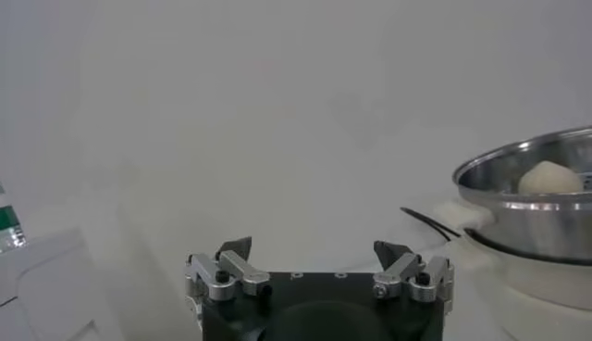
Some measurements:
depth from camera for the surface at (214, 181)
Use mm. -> 721mm
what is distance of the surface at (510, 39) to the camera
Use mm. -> 630mm
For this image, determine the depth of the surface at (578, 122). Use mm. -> 643mm
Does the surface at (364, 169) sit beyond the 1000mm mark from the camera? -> no
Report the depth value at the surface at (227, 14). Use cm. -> 67.4cm
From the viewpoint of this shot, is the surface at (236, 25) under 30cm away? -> no
